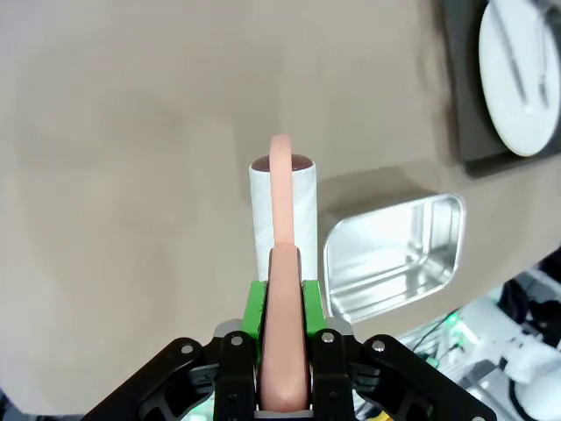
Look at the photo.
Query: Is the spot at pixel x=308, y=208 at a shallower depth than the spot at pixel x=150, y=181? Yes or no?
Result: yes
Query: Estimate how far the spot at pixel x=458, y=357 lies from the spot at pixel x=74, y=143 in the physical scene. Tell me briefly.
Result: Looks like 37.7 in.
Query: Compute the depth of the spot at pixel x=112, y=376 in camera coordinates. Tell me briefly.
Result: I'd say 13.6 in.
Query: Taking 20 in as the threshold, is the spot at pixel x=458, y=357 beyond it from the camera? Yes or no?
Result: yes
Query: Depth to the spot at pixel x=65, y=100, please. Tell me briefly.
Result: Its depth is about 9.5 in.
